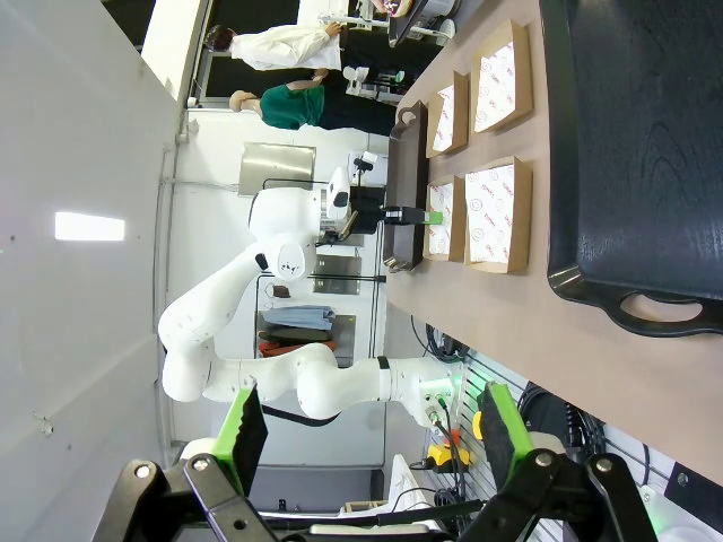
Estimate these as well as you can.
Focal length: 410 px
Going straight from the surface at (129, 239) to the surface at (233, 228) covers 131 centimeters.
The surface at (410, 352) sits 362 centimeters from the camera.
The surface at (129, 239) appears at a camera distance of 315 centimeters.
The distance from the camera to the surface at (233, 228) is 429 centimeters.
Weighing the surface at (253, 303) against the surface at (290, 206) for camera distance, the nearer is the surface at (290, 206).
Taking depth into account, the surface at (410, 352) and the surface at (290, 206) are 307 centimeters apart.
The camera is separated from the surface at (269, 172) by 430 centimeters.
